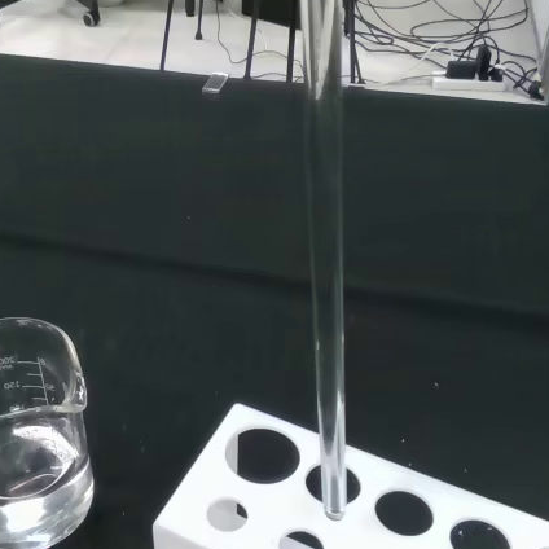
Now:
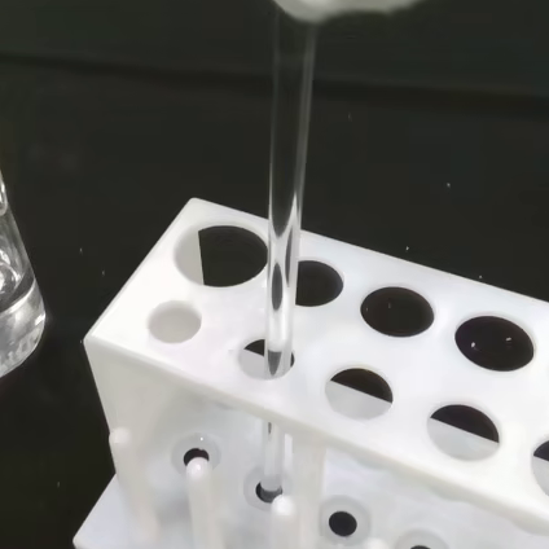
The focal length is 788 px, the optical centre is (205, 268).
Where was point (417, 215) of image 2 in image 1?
[411, 410]
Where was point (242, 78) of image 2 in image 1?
[260, 275]
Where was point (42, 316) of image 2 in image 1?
[91, 486]
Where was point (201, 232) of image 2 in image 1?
[243, 432]
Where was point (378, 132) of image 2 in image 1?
[376, 332]
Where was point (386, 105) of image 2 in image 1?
[382, 308]
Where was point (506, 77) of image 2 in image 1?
[483, 289]
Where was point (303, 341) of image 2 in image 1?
[330, 534]
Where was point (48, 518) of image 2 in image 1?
out of view
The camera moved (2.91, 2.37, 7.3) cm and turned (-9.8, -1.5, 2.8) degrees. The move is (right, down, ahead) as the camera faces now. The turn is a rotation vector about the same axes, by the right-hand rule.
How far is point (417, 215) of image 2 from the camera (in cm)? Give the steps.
In image 1: (411, 410)
Lens distortion: small
Without the rotation = (411, 410) rotated by (9.8, 1.5, -2.8) degrees = (433, 264)
Shift in y = 264 - 215 = 49 px
Pixels from centre = 264 - 268 = -4 px
Depth = (focal length * move down - pixels from centre * move ahead) / shift = (788 * 2.37 - (-4) * 7.3) / 49 = (1867.56 - (-29.2)) / 49 = 1896.76 / 49 = 38.7 cm
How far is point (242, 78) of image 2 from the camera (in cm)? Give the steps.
In image 1: (260, 275)
Lens distortion: small
Without the rotation = (260, 275) rotated by (9.8, 1.5, -2.8) degrees = (279, 136)
Shift in y = 136 - 78 = 58 px
Pixels from centre = 136 - 268 = -132 px
Depth = (focal length * move down - pixels from centre * move ahead) / shift = (788 * 2.37 - (-132) * 7.3) / 58 = (1867.56 - (-963.6)) / 58 = 2831.16 / 58 = 48.8 cm
